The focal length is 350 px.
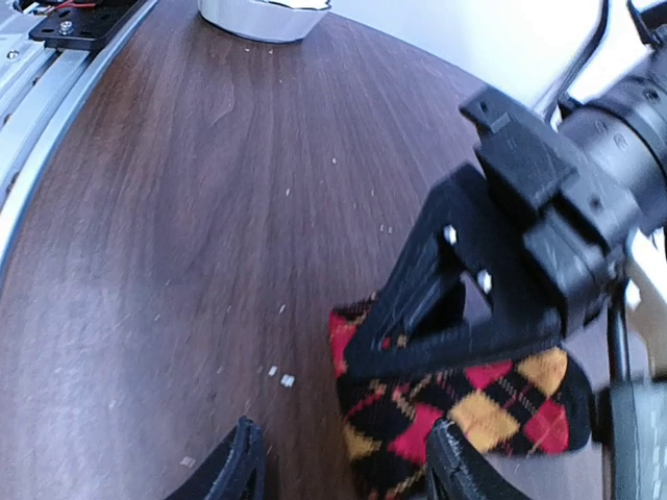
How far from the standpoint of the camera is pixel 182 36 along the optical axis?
9.55 inches

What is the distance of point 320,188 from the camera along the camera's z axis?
0.674 feet

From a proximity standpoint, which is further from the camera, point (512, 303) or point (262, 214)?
point (262, 214)

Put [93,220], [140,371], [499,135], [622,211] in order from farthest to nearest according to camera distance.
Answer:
[93,220] → [140,371] → [499,135] → [622,211]

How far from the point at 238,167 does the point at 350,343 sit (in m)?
0.114

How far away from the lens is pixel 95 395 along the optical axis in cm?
9.8

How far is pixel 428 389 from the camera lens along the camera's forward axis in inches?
5.87

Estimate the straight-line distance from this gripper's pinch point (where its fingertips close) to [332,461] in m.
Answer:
0.043

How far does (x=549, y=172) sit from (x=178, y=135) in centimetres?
18.4

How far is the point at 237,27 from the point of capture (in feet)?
0.869

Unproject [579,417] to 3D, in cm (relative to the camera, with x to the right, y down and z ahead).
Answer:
(16.1, 11.3, 17.8)

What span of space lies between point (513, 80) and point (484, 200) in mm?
681

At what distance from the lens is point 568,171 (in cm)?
7.3

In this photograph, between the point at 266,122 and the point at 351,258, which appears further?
the point at 266,122

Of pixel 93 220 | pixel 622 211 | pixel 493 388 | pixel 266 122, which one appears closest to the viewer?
pixel 622 211

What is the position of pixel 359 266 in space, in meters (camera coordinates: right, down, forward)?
(0.011, 0.010, 0.184)

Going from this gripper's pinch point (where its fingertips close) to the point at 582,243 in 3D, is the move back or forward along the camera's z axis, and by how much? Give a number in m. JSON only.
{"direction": "back", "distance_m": 0.020}

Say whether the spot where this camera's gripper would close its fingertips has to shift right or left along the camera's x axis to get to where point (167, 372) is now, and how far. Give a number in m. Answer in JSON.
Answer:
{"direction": "left", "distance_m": 0.066}

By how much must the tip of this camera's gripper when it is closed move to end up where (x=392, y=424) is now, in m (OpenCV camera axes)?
(0.018, 0.012, 0.028)

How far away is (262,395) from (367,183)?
148 millimetres

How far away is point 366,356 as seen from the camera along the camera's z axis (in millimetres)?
129

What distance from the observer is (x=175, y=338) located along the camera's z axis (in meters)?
0.124

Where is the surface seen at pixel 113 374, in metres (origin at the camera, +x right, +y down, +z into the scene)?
(-0.083, 0.046, 0.106)

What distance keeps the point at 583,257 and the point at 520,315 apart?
27 mm

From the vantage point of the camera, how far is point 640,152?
0.083 meters

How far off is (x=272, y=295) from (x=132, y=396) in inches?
2.91

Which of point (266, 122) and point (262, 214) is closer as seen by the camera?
point (262, 214)
